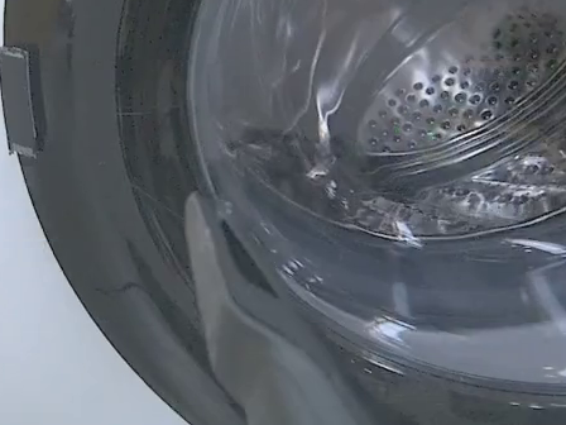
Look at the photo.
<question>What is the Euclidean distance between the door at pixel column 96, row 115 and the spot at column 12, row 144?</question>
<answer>2 inches</answer>
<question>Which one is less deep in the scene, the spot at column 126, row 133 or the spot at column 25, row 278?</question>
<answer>the spot at column 126, row 133</answer>
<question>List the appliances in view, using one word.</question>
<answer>Washer</answer>
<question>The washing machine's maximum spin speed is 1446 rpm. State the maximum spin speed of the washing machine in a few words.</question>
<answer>1446 rpm</answer>
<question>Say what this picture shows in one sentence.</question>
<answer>A close view of the round front of a washing machine, with a perforated metal drum visible and a pale gripper finger near the dark rim.</answer>
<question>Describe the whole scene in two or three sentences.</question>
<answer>The camera looks closely at the round, dark-rimmed front of a white front-loading machine. Shiny, transparent curved material reflects the light, and a metal drum dotted with holes can be seen at the upper right. A pale, smooth gripper finger reaches in from the bottom toward the rim.</answer>
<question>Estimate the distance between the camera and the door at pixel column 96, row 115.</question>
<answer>13 inches</answer>
